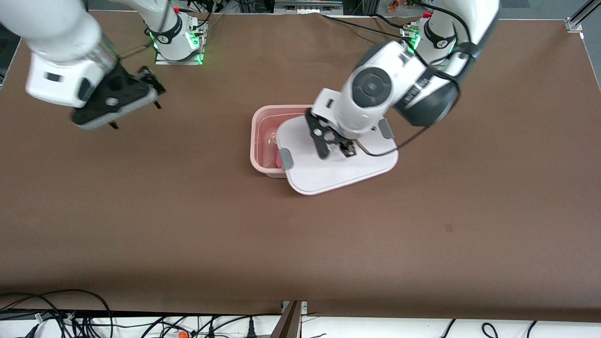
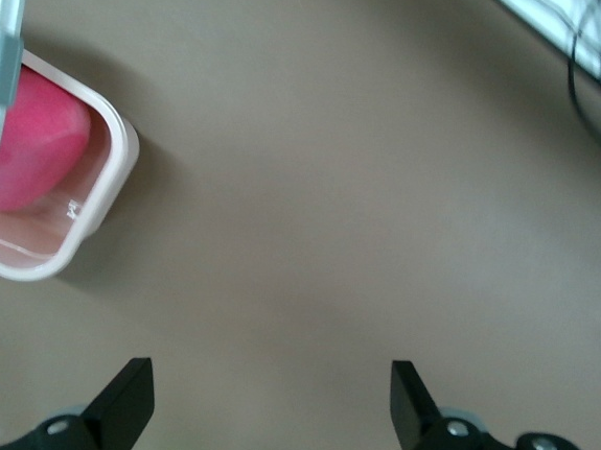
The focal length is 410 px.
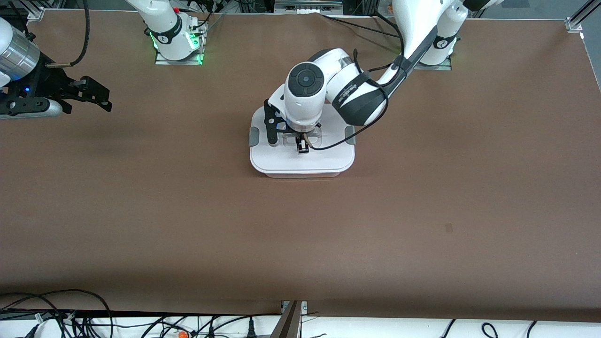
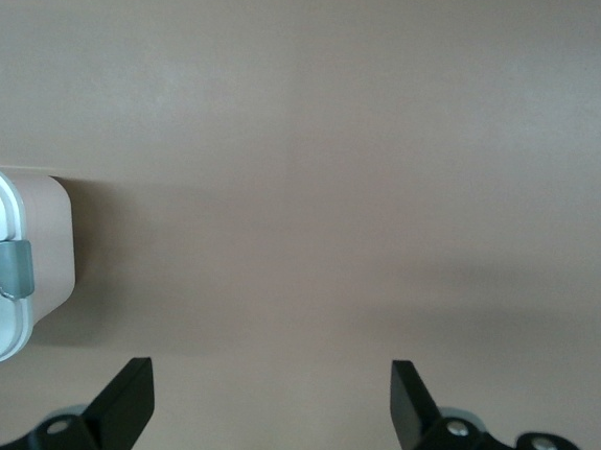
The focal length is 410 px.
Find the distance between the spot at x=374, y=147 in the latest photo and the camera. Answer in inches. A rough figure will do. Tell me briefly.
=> Maybe 22 inches.
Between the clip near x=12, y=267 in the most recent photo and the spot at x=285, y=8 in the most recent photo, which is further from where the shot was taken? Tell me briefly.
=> The more distant is the spot at x=285, y=8 in the most recent photo.
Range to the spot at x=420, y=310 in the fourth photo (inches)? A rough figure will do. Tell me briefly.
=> Roughly 23 inches from the viewpoint.
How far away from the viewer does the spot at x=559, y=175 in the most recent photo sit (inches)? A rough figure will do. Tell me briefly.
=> That's 21 inches.
